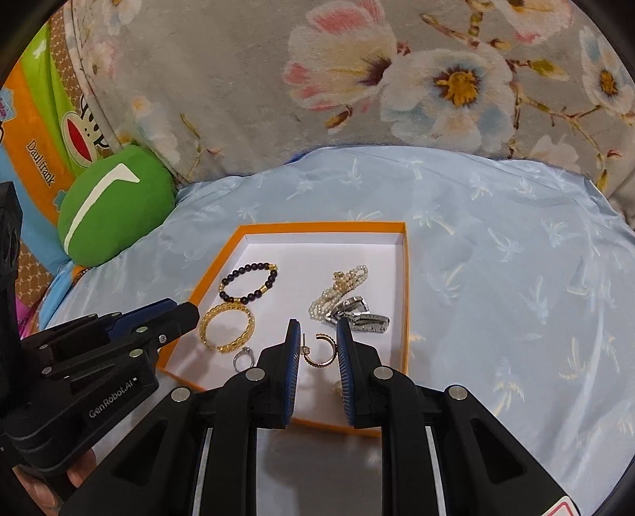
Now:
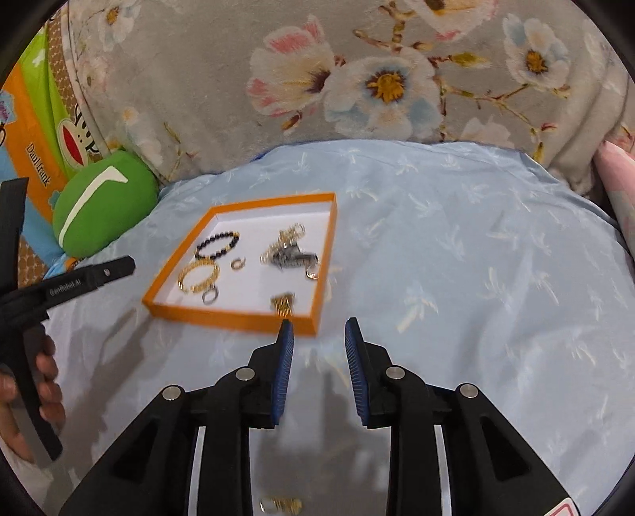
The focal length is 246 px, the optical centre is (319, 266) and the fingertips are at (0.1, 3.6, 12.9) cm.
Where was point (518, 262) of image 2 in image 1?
[596, 328]
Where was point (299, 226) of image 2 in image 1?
[362, 268]
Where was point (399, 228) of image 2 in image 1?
[480, 277]
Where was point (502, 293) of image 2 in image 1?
[583, 372]
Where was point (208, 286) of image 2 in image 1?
[240, 347]
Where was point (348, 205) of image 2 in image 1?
[418, 238]
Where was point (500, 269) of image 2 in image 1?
[581, 340]
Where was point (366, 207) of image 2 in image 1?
[440, 243]
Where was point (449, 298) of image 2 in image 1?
[534, 378]
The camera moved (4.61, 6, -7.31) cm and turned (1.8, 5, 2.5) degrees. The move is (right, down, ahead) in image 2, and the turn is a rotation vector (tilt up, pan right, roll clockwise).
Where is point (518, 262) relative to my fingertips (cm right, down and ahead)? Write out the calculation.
Match in image 1: (596, 328)
Lens distortion: too large to triangulate
Depth ≈ 21.3 cm
Right of the camera ≈ 22.9 cm
Down from the camera ≈ -0.6 cm
From the fingertips = (right, down, depth) - fingertips = (22.9, -0.6, 21.3) - (0.1, 3.6, 12.9) = (22.8, -4.2, 8.4) cm
If I closed now, would that point be between the fingertips? no
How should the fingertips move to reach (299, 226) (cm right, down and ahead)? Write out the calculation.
Match in image 1: (362, 268)
Lens distortion: small
Without the rotation = (362, 268) rotated by (-1.8, -5, -2.5) degrees = (340, 274)
Disparity in y = 274 - 226 = 48 px
Pixels from centre = 274 - 266 = 8 px
Depth = (focal length · move down - pixels from centre · move ahead) / disparity = (246 · 6 - 8 · (-7.31)) / 48 = (1476 - (-58.48)) / 48 = 1534.48 / 48 = 32.0 cm
Right of the camera ≈ -2.5 cm
Down from the camera ≈ -5.4 cm
From the fingertips = (right, down, depth) - fingertips = (-2.5, -5.4, 32.0) - (0.1, 3.6, 12.9) = (-2.6, -9.0, 19.1) cm
If I closed now, would that point be between the fingertips? no
